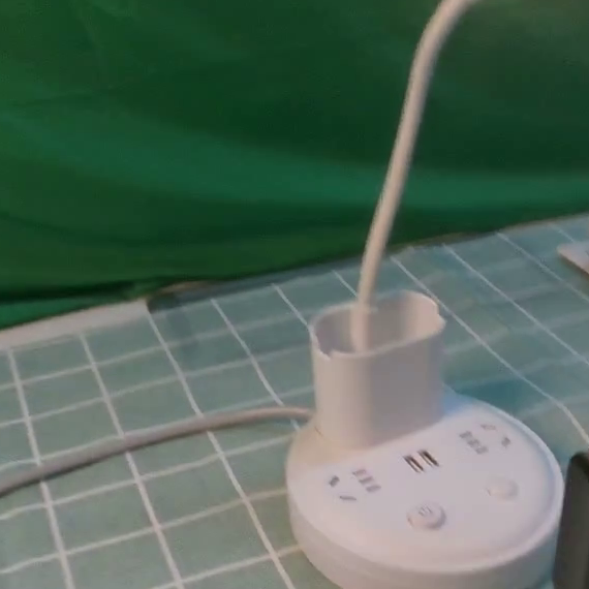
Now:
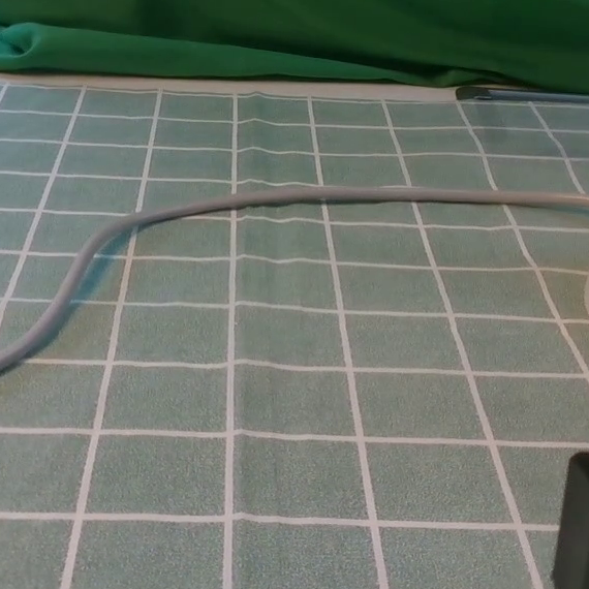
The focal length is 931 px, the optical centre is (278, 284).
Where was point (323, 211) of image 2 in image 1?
[44, 490]
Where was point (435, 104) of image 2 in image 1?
[130, 324]
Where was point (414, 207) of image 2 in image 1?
[129, 457]
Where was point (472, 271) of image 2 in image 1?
[191, 519]
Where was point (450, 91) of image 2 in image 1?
[141, 304]
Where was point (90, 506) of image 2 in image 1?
out of view
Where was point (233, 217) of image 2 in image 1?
out of view
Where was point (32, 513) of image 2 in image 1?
out of view
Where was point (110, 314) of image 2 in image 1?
out of view
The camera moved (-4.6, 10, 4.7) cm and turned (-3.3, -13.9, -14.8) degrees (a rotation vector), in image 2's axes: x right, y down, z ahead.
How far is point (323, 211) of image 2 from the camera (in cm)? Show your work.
Same point in image 1: (44, 490)
Lens distortion: small
Corrected for the turn = (44, 490) rotated by (3.3, 13.9, 14.8) degrees = (238, 393)
Disparity in y = 393 - 211 = 182 px
Pixels from centre = 393 - 284 = 109 px
Depth = (focal length * move down - pixels from centre * move ahead) / disparity = (931 * 10 - 109 * 4.7) / 182 = (9310 - 512.3) / 182 = 8797.7 / 182 = 48.3 cm
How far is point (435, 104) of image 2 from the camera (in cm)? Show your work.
Same point in image 1: (130, 324)
Lens distortion: small
Corrected for the turn = (130, 324) rotated by (3.3, 13.9, 14.8) degrees = (356, 261)
Disparity in y = 261 - 104 = 157 px
Pixels from centre = 261 - 284 = -23 px
Depth = (focal length * move down - pixels from centre * move ahead) / disparity = (931 * 10 - (-23) * 4.7) / 157 = (9310 - (-108.1)) / 157 = 9418.1 / 157 = 60.0 cm
